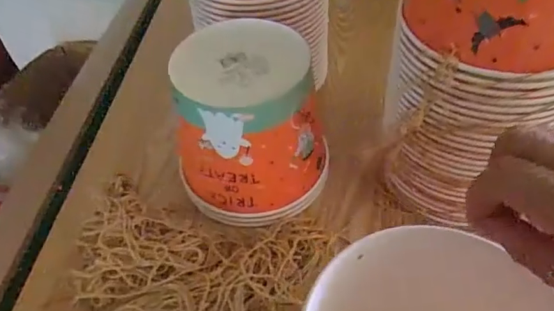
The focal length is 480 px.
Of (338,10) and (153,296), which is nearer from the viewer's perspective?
(153,296)

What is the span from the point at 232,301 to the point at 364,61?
0.377 metres

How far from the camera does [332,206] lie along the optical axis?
0.504 metres

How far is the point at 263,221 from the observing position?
18.46 inches

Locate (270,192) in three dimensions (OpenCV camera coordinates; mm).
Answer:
(-6, 36, 458)

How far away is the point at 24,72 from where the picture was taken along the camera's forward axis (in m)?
1.035

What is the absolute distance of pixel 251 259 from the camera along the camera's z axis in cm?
43.9

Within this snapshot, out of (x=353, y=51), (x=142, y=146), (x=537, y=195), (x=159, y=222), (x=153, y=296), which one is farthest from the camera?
(x=353, y=51)

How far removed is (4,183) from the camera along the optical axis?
88.5 centimetres

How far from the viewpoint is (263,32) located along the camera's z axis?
0.467 meters

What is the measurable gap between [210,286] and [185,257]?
1.51 inches

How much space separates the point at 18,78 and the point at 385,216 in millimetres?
884

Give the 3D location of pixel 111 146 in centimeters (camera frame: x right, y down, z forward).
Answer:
(-19.8, -1.1, 57.4)

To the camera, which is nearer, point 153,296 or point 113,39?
point 153,296

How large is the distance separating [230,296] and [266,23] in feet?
0.858

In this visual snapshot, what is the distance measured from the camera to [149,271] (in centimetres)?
42.4

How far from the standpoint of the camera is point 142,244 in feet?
1.454

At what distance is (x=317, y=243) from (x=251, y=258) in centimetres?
6.6

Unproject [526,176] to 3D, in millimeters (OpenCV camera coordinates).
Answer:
(111, 10, 214)

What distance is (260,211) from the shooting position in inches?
18.28

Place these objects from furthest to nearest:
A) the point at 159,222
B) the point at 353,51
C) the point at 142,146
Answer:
the point at 353,51 > the point at 142,146 > the point at 159,222

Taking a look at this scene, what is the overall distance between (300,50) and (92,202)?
0.276 m

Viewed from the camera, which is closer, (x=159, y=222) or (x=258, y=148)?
(x=258, y=148)
